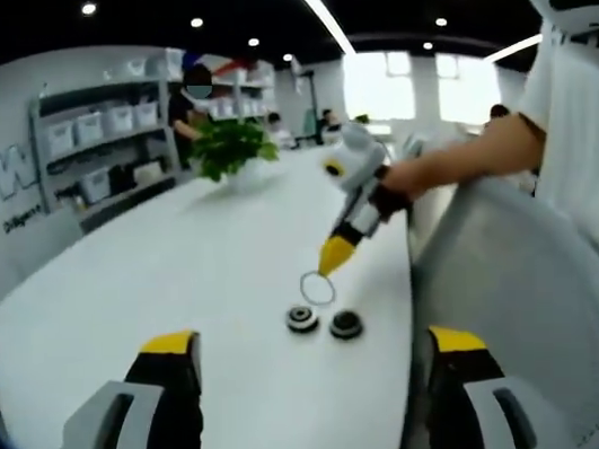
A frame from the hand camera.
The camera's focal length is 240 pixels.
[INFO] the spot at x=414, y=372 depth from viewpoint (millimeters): 219
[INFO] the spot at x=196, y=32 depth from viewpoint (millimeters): 2601
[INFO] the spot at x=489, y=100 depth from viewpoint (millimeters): 3358
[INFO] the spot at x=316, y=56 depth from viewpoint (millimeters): 4470
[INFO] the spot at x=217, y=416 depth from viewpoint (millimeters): 184
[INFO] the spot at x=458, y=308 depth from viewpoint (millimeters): 234
